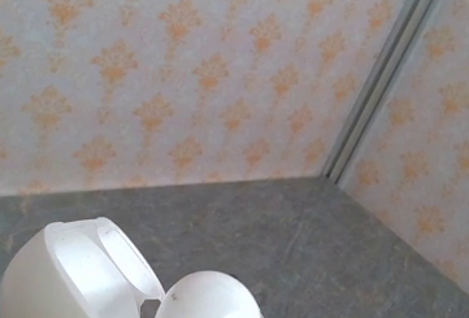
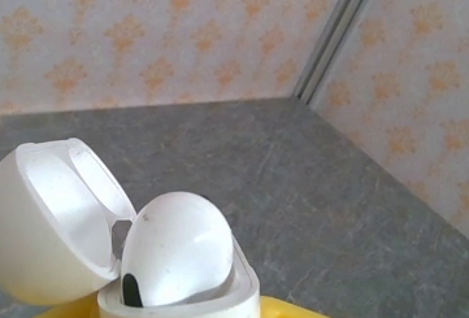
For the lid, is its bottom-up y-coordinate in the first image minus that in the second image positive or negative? negative
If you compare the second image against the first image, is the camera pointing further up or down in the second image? down
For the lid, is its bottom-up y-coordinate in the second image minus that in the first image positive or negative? positive
